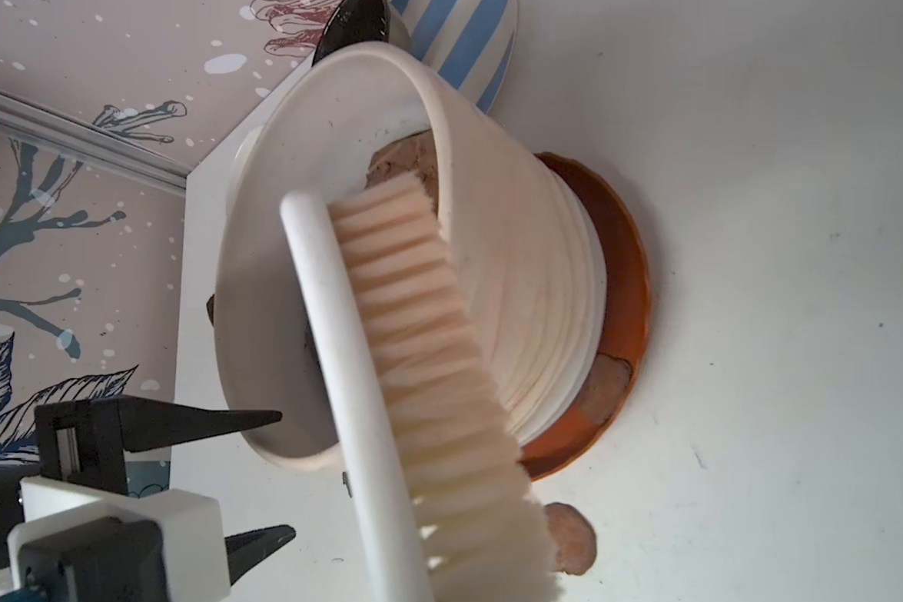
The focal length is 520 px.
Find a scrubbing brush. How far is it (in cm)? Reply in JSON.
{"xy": [462, 580], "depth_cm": 8.5}
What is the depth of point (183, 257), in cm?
91.3
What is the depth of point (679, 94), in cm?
31.7
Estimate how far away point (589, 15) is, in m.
0.37
